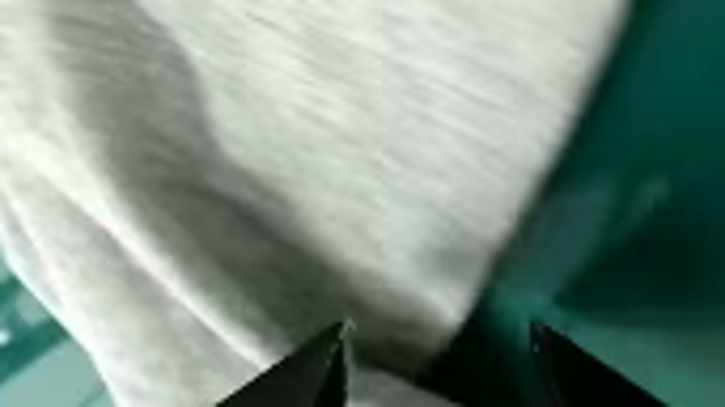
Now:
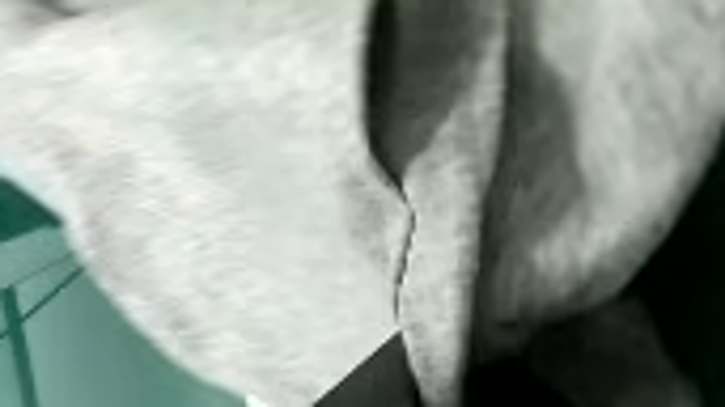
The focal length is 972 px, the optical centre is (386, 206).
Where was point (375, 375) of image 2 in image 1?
on the gripper
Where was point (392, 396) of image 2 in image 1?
on the gripper
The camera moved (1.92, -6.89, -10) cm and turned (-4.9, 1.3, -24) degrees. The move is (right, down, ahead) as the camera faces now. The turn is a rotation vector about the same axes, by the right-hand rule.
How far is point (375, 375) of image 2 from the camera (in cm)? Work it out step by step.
Match in image 1: it moves with the camera, so can't triangulate
Depth ≈ 14.3 cm
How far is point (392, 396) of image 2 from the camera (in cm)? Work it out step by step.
Match in image 1: it moves with the camera, so can't triangulate
Depth ≈ 13.5 cm
